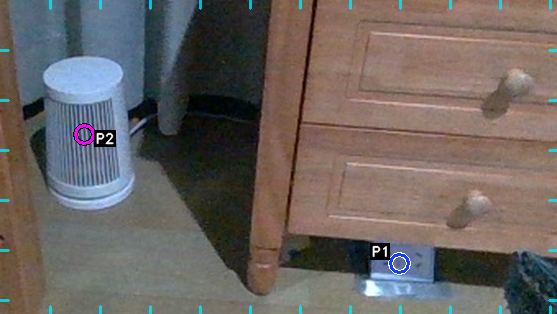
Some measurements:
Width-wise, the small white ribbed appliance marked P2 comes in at 0.122 m.
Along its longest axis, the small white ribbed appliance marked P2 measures 0.227 m.
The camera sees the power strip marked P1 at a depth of 0.815 m.
